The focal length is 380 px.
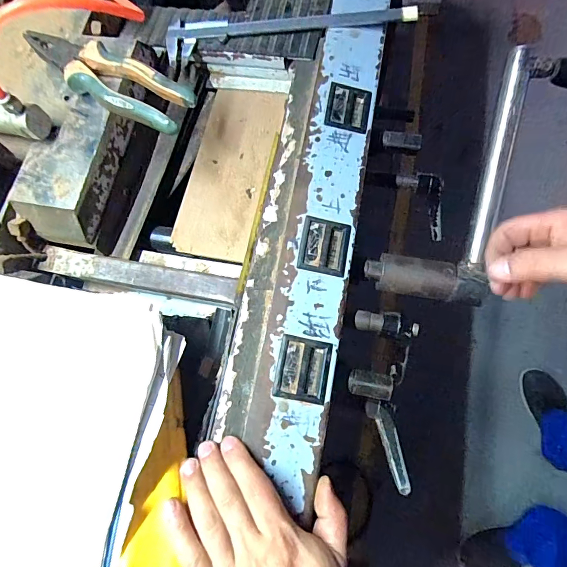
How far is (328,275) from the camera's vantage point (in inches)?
14.66

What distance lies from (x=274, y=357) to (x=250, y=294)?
6.8cm

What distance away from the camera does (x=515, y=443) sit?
3.623ft

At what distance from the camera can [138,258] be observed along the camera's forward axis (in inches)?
17.13

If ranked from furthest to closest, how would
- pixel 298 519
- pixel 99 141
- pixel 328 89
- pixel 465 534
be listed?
1. pixel 465 534
2. pixel 328 89
3. pixel 99 141
4. pixel 298 519

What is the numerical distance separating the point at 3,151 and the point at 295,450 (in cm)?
39.5

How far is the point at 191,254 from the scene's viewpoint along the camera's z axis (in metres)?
0.425

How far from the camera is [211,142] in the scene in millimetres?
467

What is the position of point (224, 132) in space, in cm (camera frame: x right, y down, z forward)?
(-7.3, -18.9, 47.0)

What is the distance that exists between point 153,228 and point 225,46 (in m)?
0.240

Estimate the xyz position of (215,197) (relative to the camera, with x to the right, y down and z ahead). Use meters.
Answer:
(-0.079, -0.100, 0.440)

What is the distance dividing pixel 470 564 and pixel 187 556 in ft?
3.527

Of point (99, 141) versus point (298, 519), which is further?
point (99, 141)

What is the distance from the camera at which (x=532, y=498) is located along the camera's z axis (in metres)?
1.039

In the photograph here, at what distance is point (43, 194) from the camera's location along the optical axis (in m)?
0.368

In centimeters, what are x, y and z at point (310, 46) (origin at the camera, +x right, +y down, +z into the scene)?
(3.2, -28.6, 45.6)

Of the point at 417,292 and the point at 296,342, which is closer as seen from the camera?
the point at 296,342

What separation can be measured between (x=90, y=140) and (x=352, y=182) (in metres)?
0.271

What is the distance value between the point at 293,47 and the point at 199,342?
0.370 m

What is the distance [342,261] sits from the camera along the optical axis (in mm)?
385

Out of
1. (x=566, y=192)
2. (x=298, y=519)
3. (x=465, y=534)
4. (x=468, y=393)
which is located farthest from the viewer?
(x=566, y=192)

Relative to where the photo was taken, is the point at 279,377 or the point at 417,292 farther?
the point at 417,292

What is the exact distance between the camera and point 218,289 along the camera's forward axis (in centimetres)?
38.2
